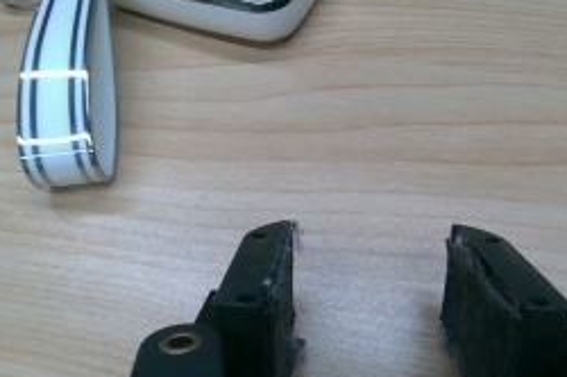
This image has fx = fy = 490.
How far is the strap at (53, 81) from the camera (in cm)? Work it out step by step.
Actual size ≈ 2.4 cm
Endpoints: (19, 81), (114, 81)
Size in pixels = 114 − 19 = 95 px
Distance from the camera = focal length × actual size ÷ size in pixels = 490 × 2.4 ÷ 95 = 12.4 cm
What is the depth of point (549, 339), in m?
0.069
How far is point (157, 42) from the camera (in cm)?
15.8
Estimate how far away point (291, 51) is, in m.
0.156
